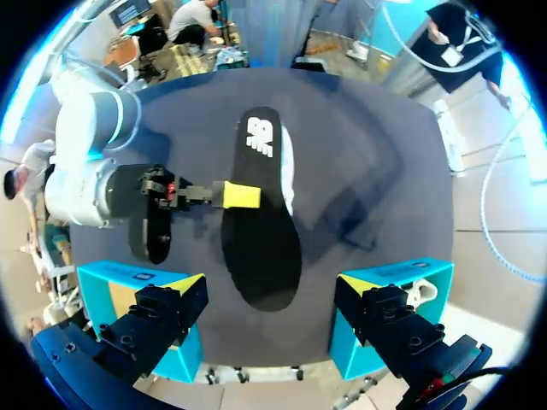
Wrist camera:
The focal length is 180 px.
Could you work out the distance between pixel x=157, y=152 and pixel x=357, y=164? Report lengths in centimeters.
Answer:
around 58.4 cm
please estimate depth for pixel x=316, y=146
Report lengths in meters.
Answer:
around 0.458 m
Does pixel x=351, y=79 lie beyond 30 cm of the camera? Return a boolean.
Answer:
true
